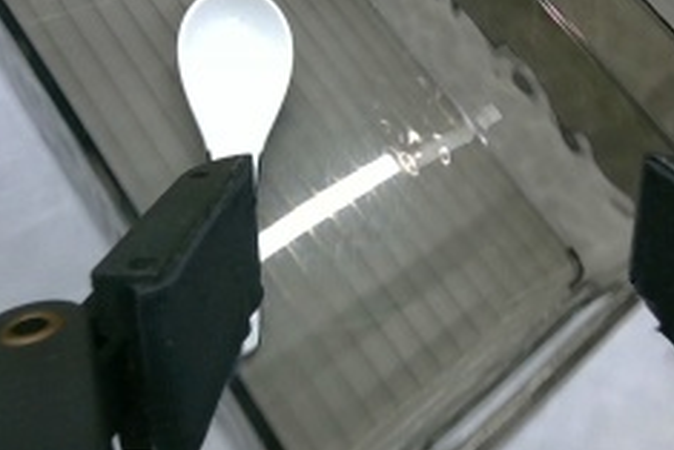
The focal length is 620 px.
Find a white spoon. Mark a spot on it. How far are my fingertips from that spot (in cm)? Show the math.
Where the fingertips would meet: at (451, 193), depth ≈ 11.4 cm
White spoon: at (236, 38), depth ≈ 23.6 cm
Forward = object depth − fingertip depth = 23.6 − 11.4 = 12.2 cm
Right of the fingertips ≈ -7.1 cm
Down from the fingertips ≈ -5.0 cm
Total distance = √(forward² + right² + down²) = √(12.2² + (-7.1)² + (-5.0)²) = 15.0 cm
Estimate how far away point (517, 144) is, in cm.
25.8
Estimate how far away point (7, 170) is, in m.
0.208
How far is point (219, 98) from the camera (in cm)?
22.8
